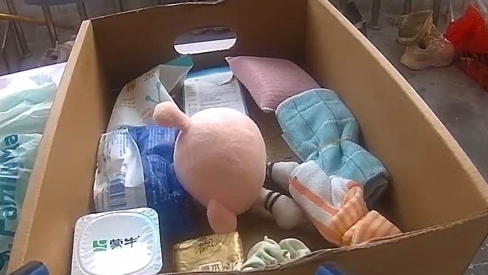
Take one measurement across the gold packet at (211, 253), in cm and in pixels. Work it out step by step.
Real size ≈ 5.3 cm
Edges: (173, 258), (242, 250)
Size in the image = √((242 − 173)² + (258 − 250)²) = 69 px
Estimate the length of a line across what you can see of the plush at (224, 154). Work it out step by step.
Real size ≈ 7.9 cm
Edges: (176, 175), (263, 139)
Size in the image = √((263 − 176)² + (175 − 139)²) = 94 px
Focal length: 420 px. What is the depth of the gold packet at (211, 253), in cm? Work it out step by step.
Depth = focal length × real size ÷ size in the image = 420 × 5.3 ÷ 69 = 32.3 cm
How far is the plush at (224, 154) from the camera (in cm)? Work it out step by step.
Depth = focal length × real size ÷ size in the image = 420 × 7.9 ÷ 94 = 35.3 cm
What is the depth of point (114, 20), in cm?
48.4
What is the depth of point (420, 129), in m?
0.270
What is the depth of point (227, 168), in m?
0.328
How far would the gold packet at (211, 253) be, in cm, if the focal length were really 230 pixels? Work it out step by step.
Depth = focal length × real size ÷ size in the image = 230 × 5.3 ÷ 69 = 17.7 cm
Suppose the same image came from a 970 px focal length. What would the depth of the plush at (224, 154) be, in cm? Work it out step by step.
Depth = focal length × real size ÷ size in the image = 970 × 7.9 ÷ 94 = 81.5 cm
